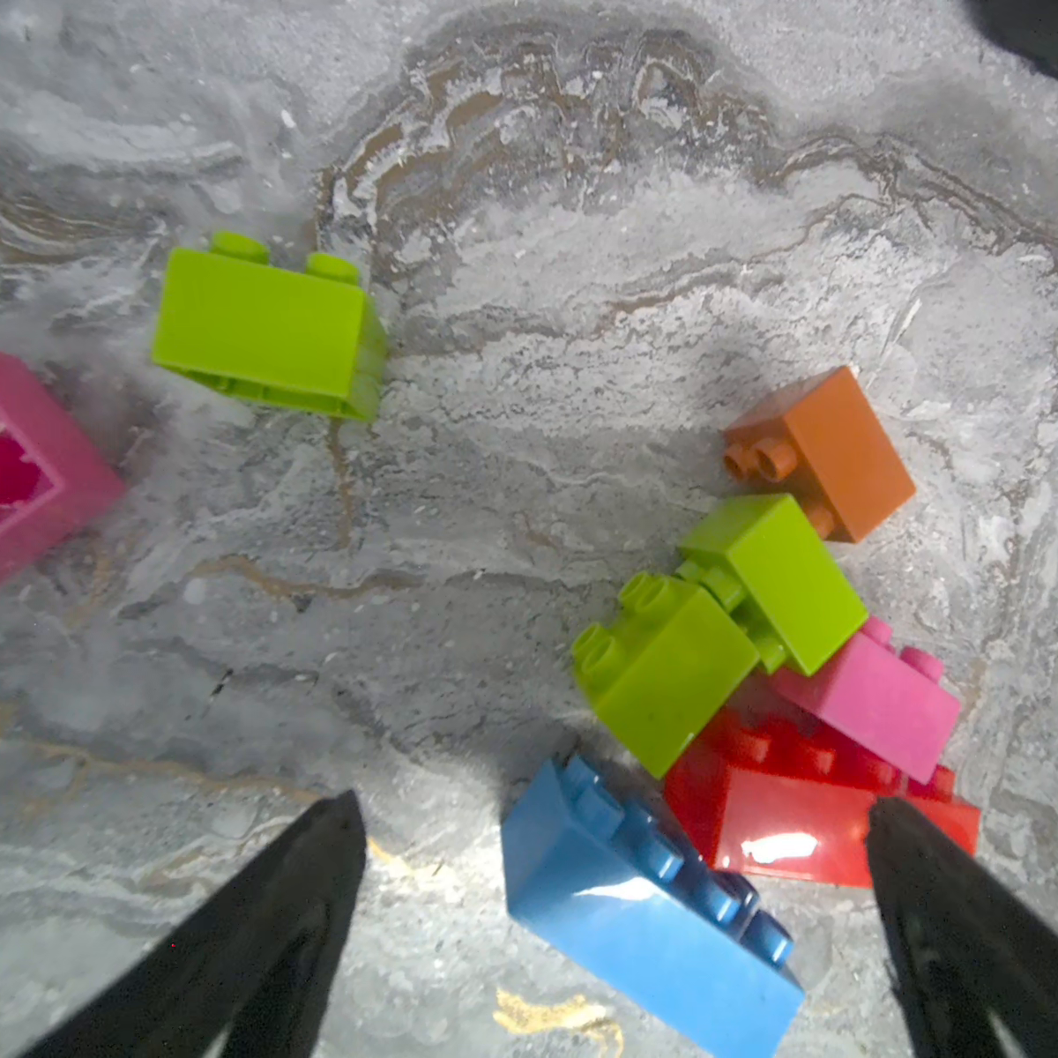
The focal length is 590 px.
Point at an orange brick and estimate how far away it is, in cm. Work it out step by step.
Location: (835, 449)
Opposite edges: (780, 403), (857, 542)
Size in pixels = √((857 - 780)² + (542 - 403)²) = 159 px
Real size ≈ 3.3 cm
Depth = focal length × real size / size in pixels = 590 × 3.3 / 159 = 12.2 cm
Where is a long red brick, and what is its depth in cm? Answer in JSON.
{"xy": [780, 828], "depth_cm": 12.4}
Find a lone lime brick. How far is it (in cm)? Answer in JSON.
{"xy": [266, 331], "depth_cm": 10.4}
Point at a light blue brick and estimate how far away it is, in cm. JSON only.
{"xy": [641, 908], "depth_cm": 11.6}
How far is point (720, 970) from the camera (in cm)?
12.0
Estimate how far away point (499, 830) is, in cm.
14.1
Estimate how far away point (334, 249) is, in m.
0.136
